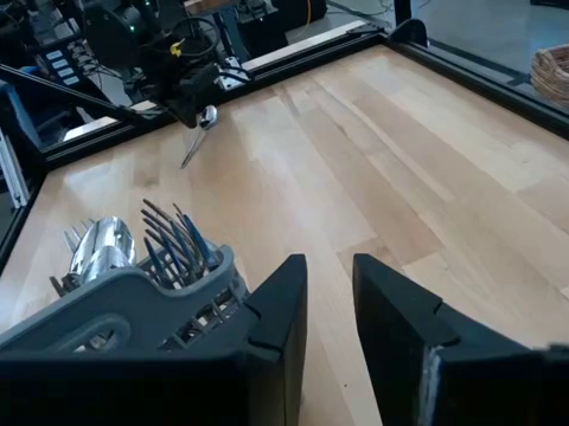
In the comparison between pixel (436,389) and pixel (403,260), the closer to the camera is pixel (436,389).
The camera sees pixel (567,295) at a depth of 29 cm.
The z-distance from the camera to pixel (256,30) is 242 cm.
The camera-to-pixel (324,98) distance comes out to 65 cm.
